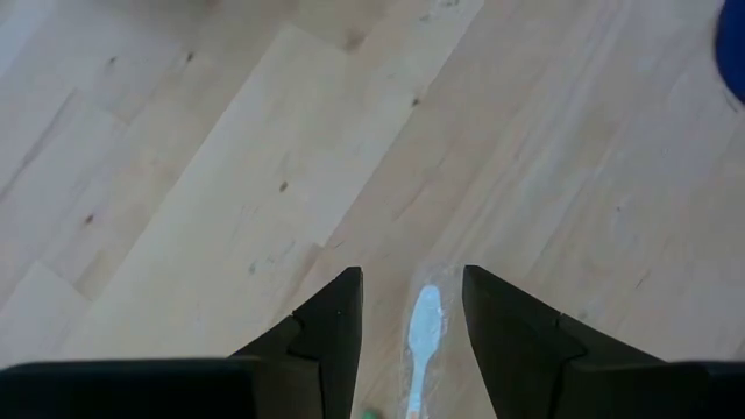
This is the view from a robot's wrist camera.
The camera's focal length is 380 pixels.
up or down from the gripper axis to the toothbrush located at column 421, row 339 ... Down
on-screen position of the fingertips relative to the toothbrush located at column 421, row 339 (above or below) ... Above
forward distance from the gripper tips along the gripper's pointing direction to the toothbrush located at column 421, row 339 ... 6 centimeters
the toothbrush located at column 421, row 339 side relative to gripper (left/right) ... Right
